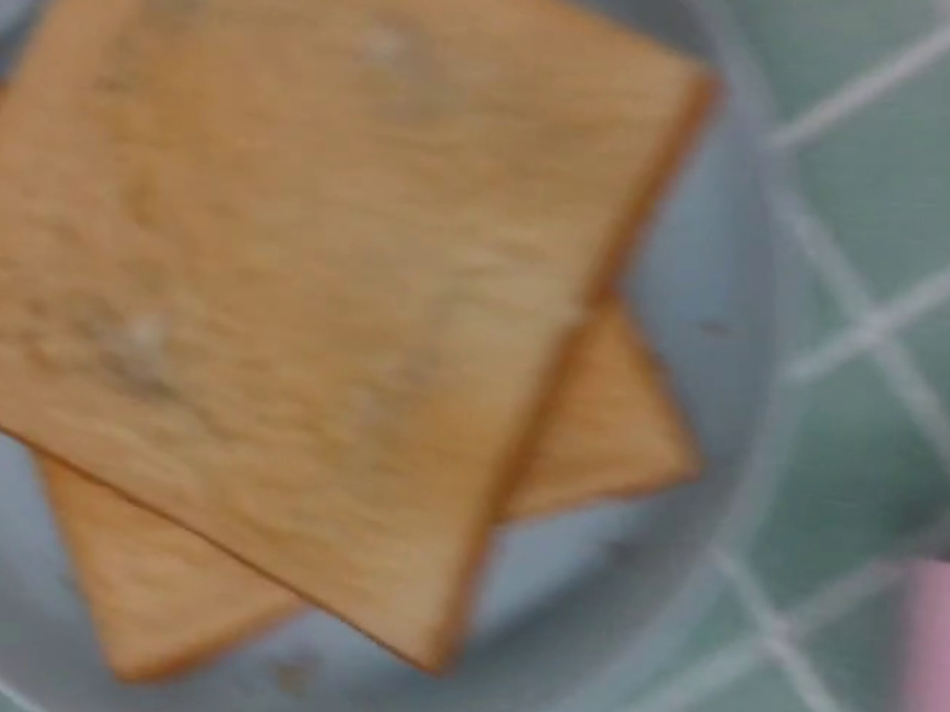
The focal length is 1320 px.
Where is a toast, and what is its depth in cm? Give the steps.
Position in the image: (260, 272)
Edge pixels: (20, 69), (563, 367)
Span in the image = sqrt((563 - 20)^2 + (367 - 69)^2) = 619 px
Physical span ≈ 11.2 cm
Distance from the camera = focal length * physical span / span in the image = 1320 * 11.2 / 619 = 23.9 cm
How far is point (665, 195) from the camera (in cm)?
24.2
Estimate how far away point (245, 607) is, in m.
0.246
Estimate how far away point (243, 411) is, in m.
0.235
